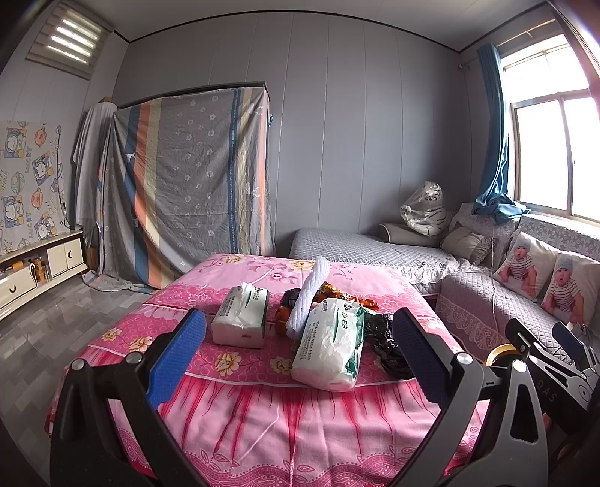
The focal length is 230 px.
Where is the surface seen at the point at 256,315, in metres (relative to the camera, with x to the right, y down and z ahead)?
(-0.077, 0.126, 0.383)

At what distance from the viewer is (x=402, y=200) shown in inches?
84.09

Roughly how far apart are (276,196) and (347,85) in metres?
1.34

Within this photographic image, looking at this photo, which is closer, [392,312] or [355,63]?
[392,312]

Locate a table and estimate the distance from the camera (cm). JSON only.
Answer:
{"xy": [262, 419], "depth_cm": 22.0}

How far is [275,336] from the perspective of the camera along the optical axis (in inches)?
16.02

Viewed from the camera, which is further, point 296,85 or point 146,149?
point 296,85

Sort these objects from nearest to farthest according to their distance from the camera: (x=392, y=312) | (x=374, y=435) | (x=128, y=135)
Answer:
(x=374, y=435) < (x=392, y=312) < (x=128, y=135)

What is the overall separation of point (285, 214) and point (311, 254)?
2.857ft

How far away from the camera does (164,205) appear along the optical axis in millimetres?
1570

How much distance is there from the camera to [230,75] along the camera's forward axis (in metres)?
1.80

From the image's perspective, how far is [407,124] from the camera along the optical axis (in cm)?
195.4

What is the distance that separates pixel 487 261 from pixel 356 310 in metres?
1.62

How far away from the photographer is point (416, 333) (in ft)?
0.28

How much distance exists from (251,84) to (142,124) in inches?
38.64

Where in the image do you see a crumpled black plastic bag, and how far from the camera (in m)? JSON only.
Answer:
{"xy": [386, 352], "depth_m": 0.321}

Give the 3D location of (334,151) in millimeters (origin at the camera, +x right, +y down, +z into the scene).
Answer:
(319, -866, 2023)

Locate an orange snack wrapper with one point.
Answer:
(337,292)

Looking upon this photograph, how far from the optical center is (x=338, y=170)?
2065mm

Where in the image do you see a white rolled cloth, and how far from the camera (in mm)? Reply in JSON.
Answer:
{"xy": [309, 295], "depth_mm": 381}

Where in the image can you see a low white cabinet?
[33, 270]

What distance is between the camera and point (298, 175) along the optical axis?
207.0 centimetres

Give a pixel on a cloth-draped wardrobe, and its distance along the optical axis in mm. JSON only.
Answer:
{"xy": [187, 180], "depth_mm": 1539}
